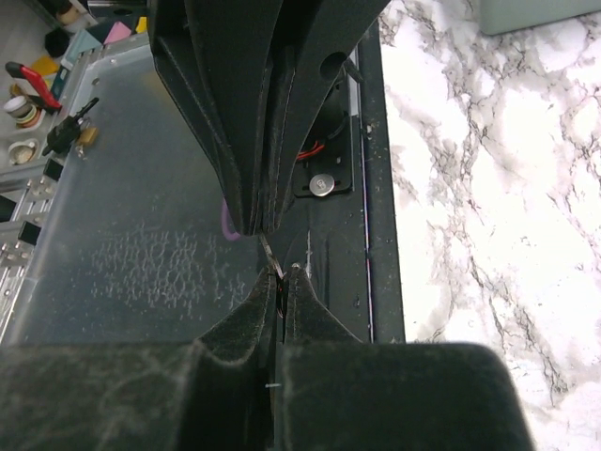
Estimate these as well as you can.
What is the distance between the camera and the point at (x=466, y=81), in metres? A rough figure will do. Reply in plain English. -> Somewhere near 0.43 meters.
What is the depth separation between the point at (x=251, y=216) and the point at (x=53, y=159), the farther of the two, in metres? A rough figure will do. Reply in plain English. -> by 0.48 meters
Depth of the point at (x=535, y=165) from the viewer, in metres? A rough figure will do. Reply in plain English. -> Close to 0.36 meters.
